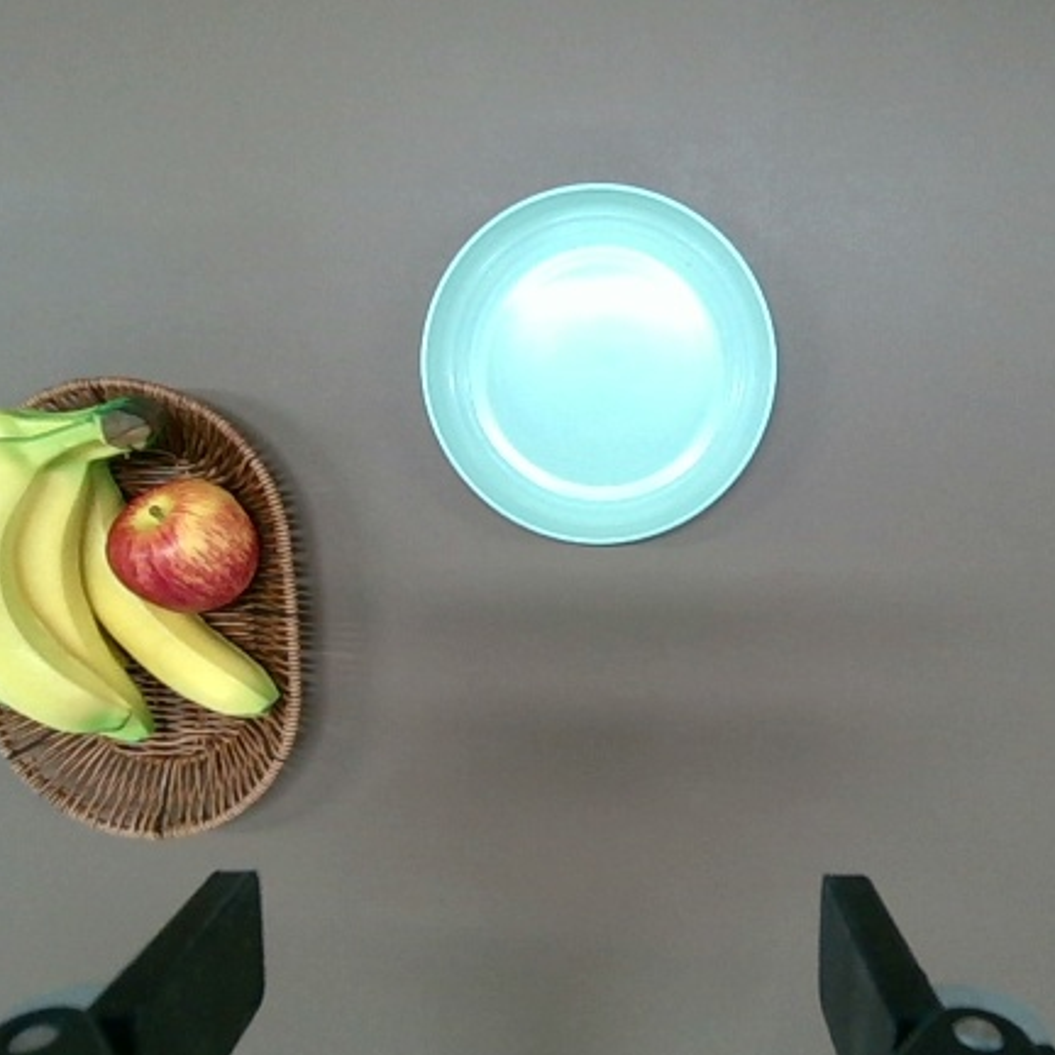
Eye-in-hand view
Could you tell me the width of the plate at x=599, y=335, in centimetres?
19.8cm

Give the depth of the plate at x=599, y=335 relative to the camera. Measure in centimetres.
54.0cm

